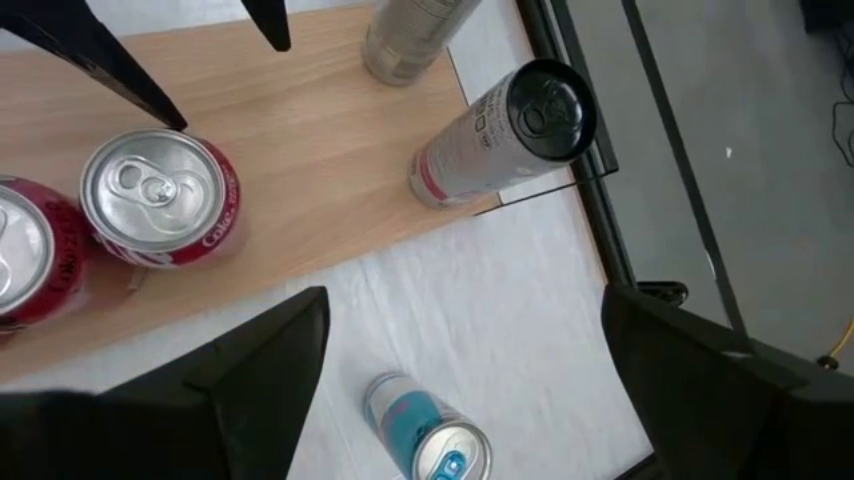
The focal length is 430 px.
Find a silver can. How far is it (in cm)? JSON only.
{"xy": [414, 27], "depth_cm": 27.7}
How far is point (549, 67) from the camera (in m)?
0.222
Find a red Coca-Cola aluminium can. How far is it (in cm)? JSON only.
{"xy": [63, 279], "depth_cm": 17.5}
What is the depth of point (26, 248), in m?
0.167
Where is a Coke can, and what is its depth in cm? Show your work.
Location: (158, 184)
Endpoints: (161, 130), (161, 267)
Apparent size = 267 - 130 = 137 px
True size ~ 6.0 cm
Depth = focal length * true size / apparent size = 430 * 6.0 / 137 = 18.8 cm
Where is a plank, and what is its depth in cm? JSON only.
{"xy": [318, 131], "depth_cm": 33.2}
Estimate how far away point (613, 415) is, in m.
0.454
